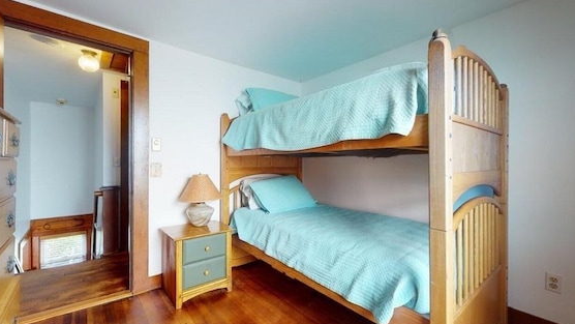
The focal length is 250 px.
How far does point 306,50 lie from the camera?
2.28m

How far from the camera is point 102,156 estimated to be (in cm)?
331

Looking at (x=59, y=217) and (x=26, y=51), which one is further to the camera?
(x=59, y=217)

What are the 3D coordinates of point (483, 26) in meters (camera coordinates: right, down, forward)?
(1.40, -0.97, 1.76)

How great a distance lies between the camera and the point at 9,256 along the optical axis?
112cm

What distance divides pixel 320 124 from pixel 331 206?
4.65 feet

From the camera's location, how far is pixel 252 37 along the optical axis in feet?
6.73

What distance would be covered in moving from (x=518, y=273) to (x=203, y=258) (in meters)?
2.21

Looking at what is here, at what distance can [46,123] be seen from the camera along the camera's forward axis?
438cm

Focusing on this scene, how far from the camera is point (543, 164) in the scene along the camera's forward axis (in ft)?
5.03

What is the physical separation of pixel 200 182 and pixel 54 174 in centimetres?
417

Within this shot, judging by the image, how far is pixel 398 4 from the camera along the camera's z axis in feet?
5.30

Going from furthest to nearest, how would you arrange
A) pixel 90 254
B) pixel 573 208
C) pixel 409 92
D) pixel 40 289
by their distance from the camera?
pixel 90 254 → pixel 40 289 → pixel 573 208 → pixel 409 92

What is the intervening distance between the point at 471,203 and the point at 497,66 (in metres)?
1.17

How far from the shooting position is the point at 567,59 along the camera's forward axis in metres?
1.45

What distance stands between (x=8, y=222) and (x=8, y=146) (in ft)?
1.12

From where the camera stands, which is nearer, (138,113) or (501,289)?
(501,289)

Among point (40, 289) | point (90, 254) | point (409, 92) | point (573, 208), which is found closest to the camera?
point (409, 92)

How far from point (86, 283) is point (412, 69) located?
2883 mm

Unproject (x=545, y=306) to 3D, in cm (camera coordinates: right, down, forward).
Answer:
(160, 90, 152)

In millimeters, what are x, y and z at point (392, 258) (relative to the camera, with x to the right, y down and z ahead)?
(508, 466, 1190)

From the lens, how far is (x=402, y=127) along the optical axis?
1048 mm

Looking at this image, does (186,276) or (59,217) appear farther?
(59,217)
